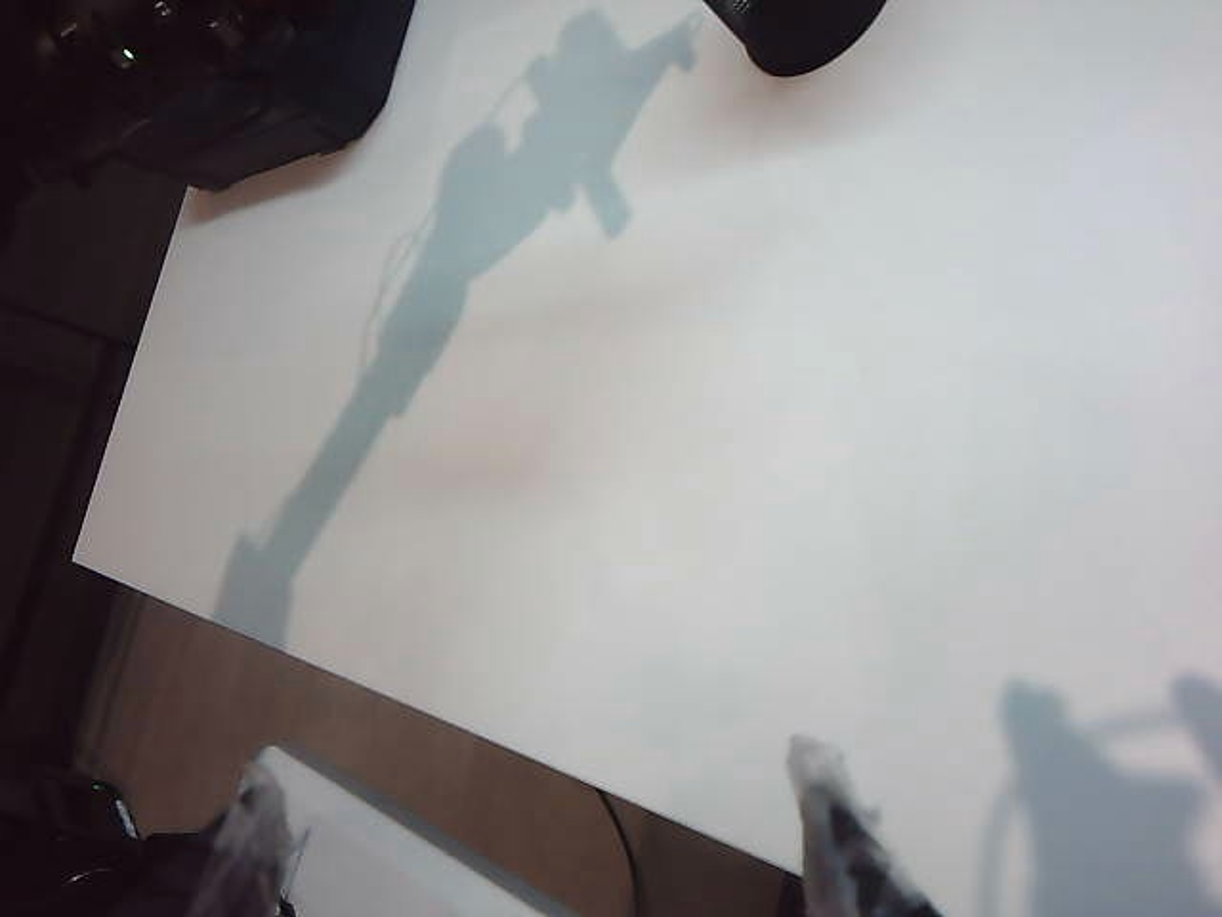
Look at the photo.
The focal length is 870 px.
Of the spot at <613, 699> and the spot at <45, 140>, the spot at <45, 140> is higher.
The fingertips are 25 centimeters off the tabletop.
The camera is 32 centimeters above the tabletop.
